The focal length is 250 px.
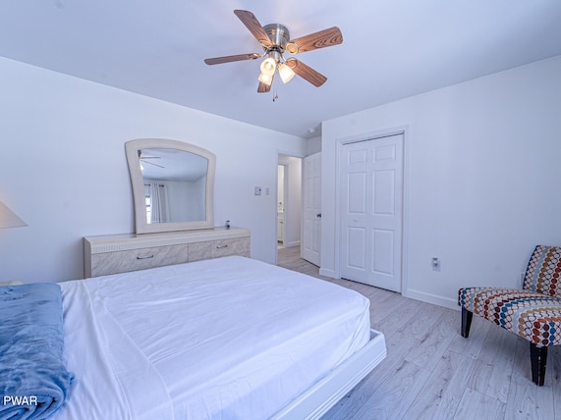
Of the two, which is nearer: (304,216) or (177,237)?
(177,237)

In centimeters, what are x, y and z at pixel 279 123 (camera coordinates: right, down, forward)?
(-1, -133, 378)

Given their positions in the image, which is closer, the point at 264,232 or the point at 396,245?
the point at 396,245

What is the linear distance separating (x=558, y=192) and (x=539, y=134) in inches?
20.9

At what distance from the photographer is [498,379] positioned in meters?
1.63

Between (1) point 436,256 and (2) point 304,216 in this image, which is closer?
(1) point 436,256

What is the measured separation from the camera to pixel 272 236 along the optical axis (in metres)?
4.19

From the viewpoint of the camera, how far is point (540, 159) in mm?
2208

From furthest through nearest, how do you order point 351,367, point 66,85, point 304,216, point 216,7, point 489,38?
point 304,216 > point 66,85 > point 489,38 > point 216,7 > point 351,367

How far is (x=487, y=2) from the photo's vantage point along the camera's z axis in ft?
4.98

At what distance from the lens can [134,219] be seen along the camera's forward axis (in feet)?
9.22

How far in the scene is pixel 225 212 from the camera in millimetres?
3613

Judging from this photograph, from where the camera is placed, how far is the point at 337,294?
4.73 ft

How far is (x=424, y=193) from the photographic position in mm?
2860

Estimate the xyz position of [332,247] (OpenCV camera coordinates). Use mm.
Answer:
(791, 574, 3754)

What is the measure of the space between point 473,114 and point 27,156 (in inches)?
169

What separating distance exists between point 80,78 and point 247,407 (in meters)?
3.16

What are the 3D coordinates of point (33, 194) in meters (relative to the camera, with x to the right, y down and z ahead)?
(-2.26, -0.14, 2.24)

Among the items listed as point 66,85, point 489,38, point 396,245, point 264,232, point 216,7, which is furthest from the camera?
point 264,232

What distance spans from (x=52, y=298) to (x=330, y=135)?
11.4 feet

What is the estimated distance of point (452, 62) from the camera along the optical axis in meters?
2.19

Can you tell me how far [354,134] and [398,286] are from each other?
208 centimetres

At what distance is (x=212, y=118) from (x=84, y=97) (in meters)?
1.42
